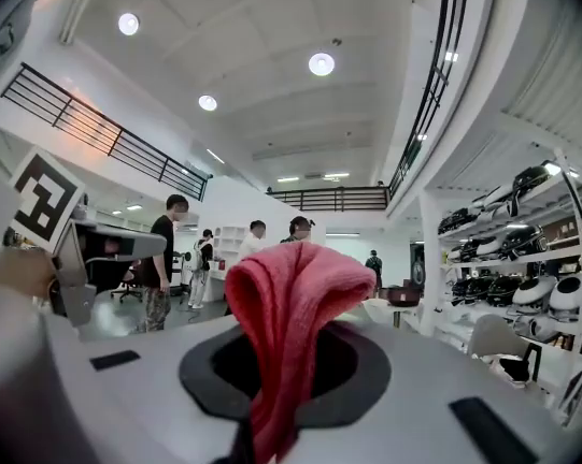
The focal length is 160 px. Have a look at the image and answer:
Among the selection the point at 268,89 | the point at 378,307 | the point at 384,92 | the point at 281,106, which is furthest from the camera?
the point at 281,106

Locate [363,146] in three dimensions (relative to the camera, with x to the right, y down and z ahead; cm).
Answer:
(257.4, -304.4, 512.0)

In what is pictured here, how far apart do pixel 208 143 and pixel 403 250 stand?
716.2cm

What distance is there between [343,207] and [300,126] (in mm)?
3030

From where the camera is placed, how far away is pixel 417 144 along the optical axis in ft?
7.727

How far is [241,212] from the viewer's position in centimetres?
396.6

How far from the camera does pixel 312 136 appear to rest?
514.1 cm

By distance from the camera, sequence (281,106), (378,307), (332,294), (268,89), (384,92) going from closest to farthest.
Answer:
(332,294) < (378,307) < (384,92) < (268,89) < (281,106)

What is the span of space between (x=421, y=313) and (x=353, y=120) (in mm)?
5326

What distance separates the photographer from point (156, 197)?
3.328m

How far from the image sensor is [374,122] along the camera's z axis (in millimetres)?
4165

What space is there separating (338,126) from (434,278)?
499.1 cm

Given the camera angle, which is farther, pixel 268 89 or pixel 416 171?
pixel 268 89

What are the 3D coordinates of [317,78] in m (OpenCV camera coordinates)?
(0.700, -3.955, 3.219)

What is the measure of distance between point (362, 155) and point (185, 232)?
658.2 centimetres

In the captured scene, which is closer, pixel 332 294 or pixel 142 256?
pixel 332 294

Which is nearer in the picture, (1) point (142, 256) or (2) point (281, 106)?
(1) point (142, 256)

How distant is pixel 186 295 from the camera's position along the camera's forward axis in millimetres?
3570

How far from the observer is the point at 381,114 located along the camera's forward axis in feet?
11.755

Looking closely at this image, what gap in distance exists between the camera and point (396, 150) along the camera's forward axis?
398.8 cm

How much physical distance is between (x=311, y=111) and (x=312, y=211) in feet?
10.160

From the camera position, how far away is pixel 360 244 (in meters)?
4.863

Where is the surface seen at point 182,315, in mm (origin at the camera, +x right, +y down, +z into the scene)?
(-1910, 1479, 2379)
